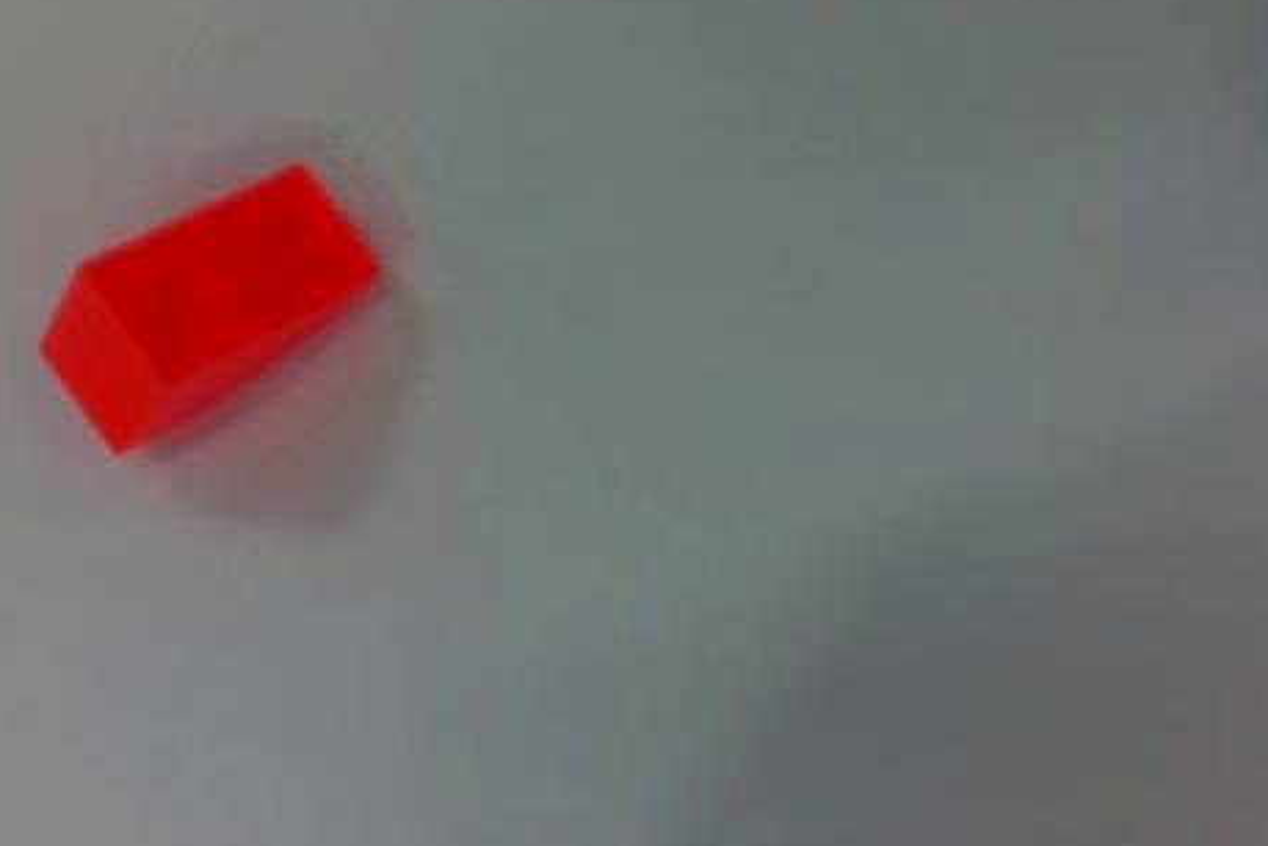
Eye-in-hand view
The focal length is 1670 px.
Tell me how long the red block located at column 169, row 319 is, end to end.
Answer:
The longest visible dimension of the red block located at column 169, row 319 is 3.5cm.
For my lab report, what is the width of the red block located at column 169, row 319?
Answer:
Width-wise, the red block located at column 169, row 319 comes in at 1.8cm.
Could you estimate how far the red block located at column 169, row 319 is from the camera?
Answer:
Seen from the camera, the red block located at column 169, row 319 lies at a depth of 17.4cm.
